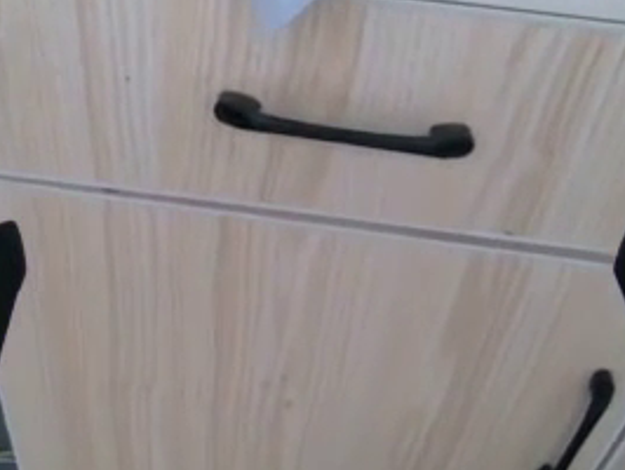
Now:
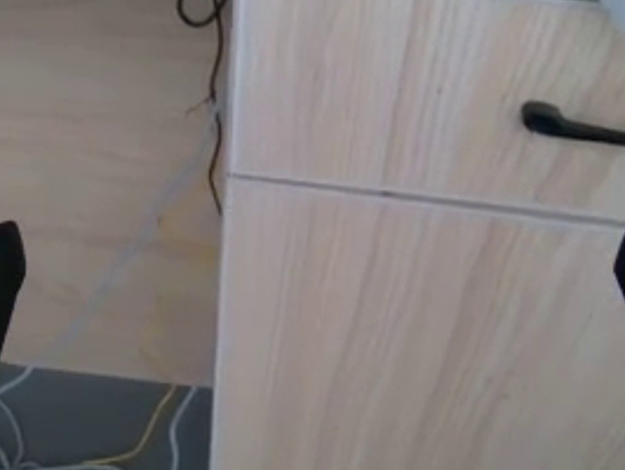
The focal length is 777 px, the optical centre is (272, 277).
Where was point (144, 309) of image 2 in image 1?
hidden
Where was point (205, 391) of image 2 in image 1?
hidden
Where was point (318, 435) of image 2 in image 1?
[113, 438]
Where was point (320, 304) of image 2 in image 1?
[73, 304]
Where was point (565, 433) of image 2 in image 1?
[360, 441]
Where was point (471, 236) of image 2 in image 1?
[203, 234]
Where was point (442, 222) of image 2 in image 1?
[170, 219]
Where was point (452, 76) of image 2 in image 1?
[135, 63]
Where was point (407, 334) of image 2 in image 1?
[170, 337]
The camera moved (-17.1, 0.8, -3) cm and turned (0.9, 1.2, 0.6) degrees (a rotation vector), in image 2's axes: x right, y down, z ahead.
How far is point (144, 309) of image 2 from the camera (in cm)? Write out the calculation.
Same point in image 1: hidden, so can't triangulate
Estimated depth ~ 119.5 cm
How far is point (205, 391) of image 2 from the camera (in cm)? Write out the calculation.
Same point in image 1: hidden, so can't triangulate
Estimated depth ~ 128.6 cm
